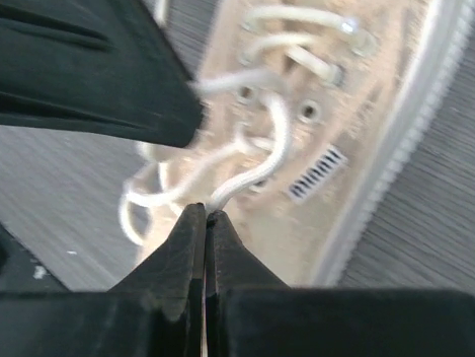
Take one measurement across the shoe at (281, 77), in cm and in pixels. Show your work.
Physical span ~ 9.5 cm
Edges: (209, 42), (415, 143)
Span in pixels = sqrt((415 - 209)**2 + (143 - 42)**2) = 229 px
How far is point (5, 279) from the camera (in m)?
0.317
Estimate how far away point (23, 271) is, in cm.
30.9
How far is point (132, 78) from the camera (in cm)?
11.3
